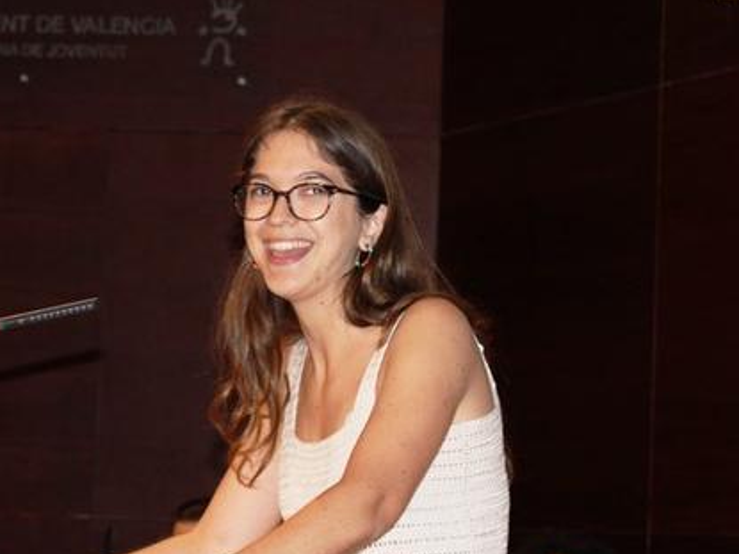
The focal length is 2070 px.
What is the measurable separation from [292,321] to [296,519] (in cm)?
58

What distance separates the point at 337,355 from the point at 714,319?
10.2 ft

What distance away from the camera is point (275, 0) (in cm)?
690

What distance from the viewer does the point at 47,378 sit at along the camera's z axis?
680 centimetres

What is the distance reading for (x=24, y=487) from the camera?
6.75 meters

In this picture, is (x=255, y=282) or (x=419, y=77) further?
(x=419, y=77)

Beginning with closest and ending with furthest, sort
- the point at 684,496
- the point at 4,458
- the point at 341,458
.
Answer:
the point at 341,458
the point at 684,496
the point at 4,458

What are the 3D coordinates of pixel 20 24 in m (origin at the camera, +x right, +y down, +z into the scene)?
(-1.16, -0.84, 6.86)

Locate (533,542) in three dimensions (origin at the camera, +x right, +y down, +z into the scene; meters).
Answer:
(0.46, 0.74, 5.82)

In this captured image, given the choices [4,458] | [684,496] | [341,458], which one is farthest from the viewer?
[4,458]

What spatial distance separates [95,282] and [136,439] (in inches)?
21.2

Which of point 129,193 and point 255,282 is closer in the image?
point 255,282

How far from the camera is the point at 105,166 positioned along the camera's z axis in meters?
6.85

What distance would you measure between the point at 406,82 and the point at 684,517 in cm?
200

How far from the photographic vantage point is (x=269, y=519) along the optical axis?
106 inches

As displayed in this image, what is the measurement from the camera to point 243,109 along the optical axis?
22.5 feet

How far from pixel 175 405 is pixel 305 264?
4.41 metres

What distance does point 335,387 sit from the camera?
248cm

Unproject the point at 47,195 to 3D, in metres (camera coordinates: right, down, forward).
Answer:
(-1.07, -0.27, 6.85)

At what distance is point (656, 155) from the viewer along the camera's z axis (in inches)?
226

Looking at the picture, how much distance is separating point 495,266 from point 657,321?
89 cm

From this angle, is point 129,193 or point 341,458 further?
point 129,193

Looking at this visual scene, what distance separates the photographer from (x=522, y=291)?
6308mm
